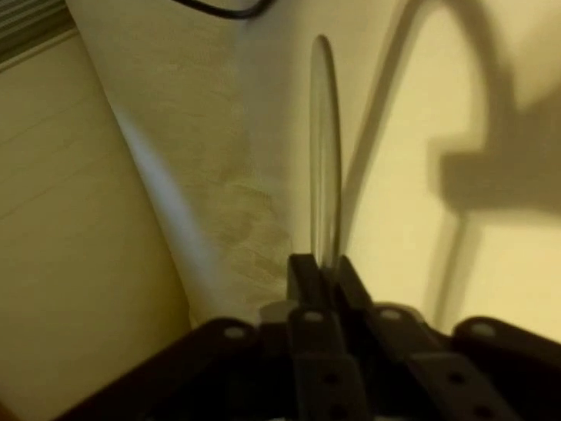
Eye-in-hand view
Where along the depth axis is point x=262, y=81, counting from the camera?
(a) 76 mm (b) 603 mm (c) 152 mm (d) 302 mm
d
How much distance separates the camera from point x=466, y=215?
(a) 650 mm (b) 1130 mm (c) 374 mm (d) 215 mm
d
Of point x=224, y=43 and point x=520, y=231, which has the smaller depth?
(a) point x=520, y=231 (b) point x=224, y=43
a
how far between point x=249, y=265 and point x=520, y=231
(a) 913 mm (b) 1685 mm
a
